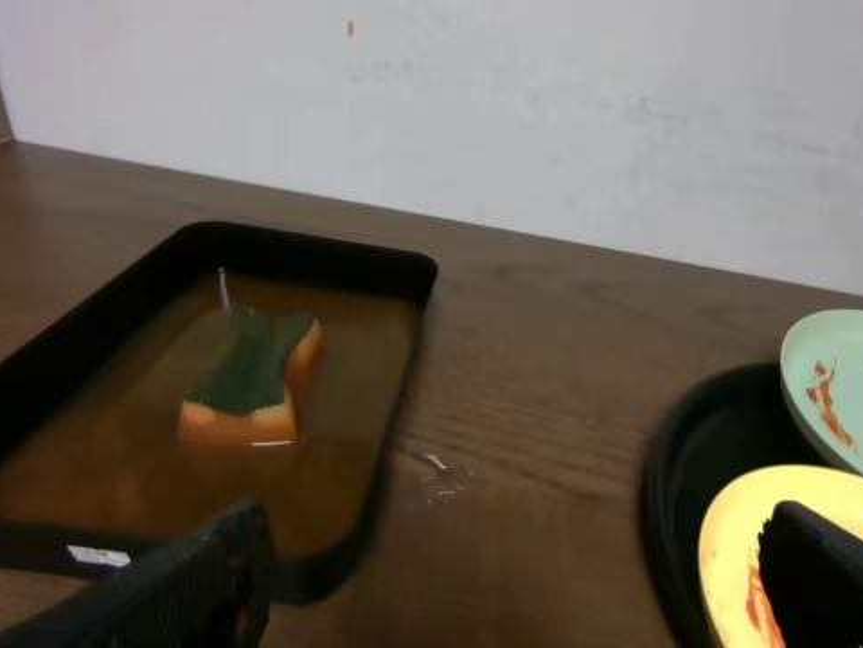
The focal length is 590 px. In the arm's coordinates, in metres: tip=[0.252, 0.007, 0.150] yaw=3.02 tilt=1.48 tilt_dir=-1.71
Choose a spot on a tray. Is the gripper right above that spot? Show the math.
Tray: pixel (49, 371)
Going straight down, the gripper lands: below the picture
Offset right in the picture ≈ -0.221 m
Offset up in the picture ≈ 0.176 m
Picture right, in the arm's axes = (cos(yaw), sin(yaw)) = (cos(3.02), sin(3.02)) = (-0.993, 0.121)
Picture up, in the arm's axes = (-sin(yaw), cos(yaw)) = (-0.121, -0.993)
Move = offset right × picture right + offset up × picture up = -0.221 × (-0.993, 0.121) + 0.176 × (-0.121, -0.993) = (0.198, -0.202) m
Goal = tip + move = (0.252, 0.007) + (0.198, -0.202) = (0.450, -0.195) m
Distance to move = √(0.198² + (-0.202)²) = 0.283 m
Lined up (within 0.02 m)? 0.283 ≥ 0.02, so no
